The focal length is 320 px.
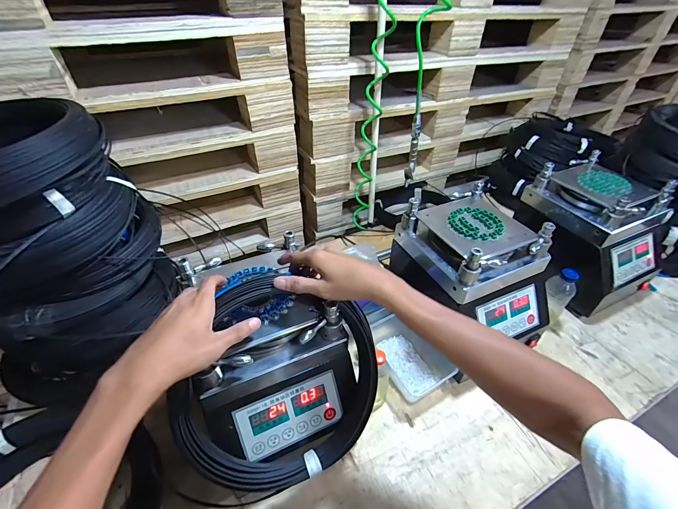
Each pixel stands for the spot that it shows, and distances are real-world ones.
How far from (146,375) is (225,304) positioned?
0.417 feet

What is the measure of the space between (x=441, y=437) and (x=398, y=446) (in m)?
0.084

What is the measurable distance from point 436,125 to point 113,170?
3.162ft

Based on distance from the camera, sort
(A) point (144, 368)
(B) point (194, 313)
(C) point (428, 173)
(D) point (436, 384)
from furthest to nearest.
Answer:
(C) point (428, 173) > (D) point (436, 384) > (B) point (194, 313) > (A) point (144, 368)

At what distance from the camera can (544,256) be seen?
2.035ft

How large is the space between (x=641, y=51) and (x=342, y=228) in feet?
5.738

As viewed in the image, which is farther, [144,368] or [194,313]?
[194,313]

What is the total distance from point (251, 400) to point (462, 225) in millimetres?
480

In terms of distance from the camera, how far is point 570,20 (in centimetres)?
111.2

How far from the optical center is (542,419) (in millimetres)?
335

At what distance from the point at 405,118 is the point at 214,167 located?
0.639 meters

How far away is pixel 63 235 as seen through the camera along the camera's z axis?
0.503 meters

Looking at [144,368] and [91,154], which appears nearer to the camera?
[144,368]

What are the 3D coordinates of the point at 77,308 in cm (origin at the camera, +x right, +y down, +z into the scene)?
(-44.5, 9.2, 55.0)

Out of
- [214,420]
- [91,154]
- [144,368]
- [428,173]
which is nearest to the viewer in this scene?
[144,368]

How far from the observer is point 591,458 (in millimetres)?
285

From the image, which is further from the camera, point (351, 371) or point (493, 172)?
point (493, 172)

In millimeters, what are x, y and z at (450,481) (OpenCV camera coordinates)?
(188, 382, 544)

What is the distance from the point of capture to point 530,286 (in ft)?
2.077

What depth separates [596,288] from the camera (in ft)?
2.492

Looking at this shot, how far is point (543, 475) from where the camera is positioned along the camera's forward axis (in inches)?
22.03

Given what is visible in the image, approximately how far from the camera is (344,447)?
467 millimetres

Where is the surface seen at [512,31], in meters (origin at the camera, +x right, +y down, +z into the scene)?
(0.676, -0.868, 1.254)
